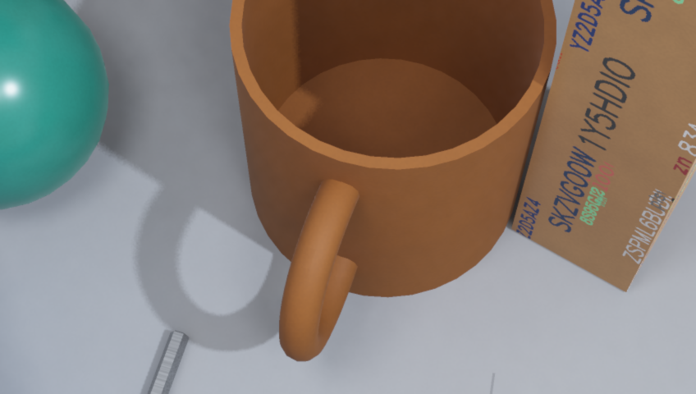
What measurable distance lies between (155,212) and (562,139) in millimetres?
129

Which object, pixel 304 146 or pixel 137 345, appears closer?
pixel 304 146

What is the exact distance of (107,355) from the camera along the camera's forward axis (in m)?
0.392

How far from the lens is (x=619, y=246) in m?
0.378

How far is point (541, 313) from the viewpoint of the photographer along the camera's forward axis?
0.398 m

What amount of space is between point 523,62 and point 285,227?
79 millimetres

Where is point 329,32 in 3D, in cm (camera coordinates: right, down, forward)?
(-0.5, -4.9, 40.7)

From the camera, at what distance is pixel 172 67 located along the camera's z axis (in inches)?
16.99

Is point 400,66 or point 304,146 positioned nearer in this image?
point 304,146

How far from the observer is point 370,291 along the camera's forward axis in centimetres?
39.6

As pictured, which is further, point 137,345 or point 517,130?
point 137,345

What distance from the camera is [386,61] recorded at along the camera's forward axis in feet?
1.404

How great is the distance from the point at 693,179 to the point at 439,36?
0.289 feet

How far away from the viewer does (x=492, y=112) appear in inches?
16.45

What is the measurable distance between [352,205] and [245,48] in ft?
0.171

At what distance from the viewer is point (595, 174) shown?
35.3cm

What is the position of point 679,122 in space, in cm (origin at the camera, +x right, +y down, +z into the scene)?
(7.5, -1.7, 31.2)
